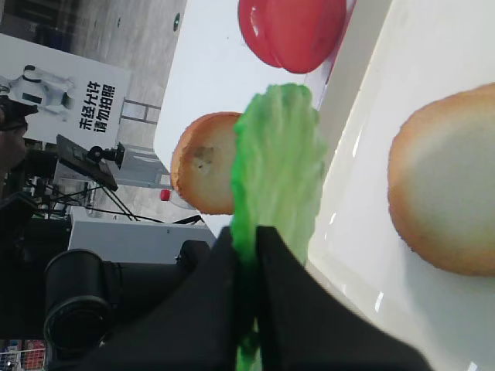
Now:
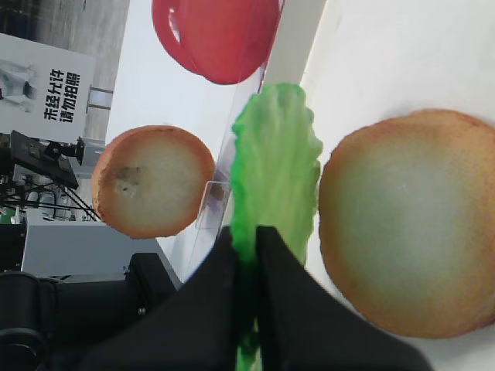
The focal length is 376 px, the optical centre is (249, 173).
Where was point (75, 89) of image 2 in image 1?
[110, 100]
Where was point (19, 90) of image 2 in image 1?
[58, 100]
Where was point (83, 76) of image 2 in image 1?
[118, 89]
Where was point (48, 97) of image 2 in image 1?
[84, 108]
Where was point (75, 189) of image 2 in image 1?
[114, 191]
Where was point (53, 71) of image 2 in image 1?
[90, 83]
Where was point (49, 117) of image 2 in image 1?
[84, 126]
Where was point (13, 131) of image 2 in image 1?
[58, 135]
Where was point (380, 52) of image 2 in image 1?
[445, 41]
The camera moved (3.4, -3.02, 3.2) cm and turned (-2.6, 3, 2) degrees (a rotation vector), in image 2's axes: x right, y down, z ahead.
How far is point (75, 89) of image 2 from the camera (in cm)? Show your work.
Match in image 1: (110, 100)
Lens distortion: small
Corrected for the turn = (110, 100) rotated by (2.6, -3, -2) degrees = (83, 86)
Shift in x = 83 - 75 = 8 px, too small to triangulate
Estimated depth ~ 290.2 cm
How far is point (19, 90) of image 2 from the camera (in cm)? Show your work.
Match in image 1: (58, 100)
Lens distortion: small
Corrected for the turn = (58, 100) rotated by (2.6, -3, -2) degrees = (28, 87)
Shift in x = 28 - 19 = 9 px, too small to triangulate
Estimated depth ~ 270.6 cm
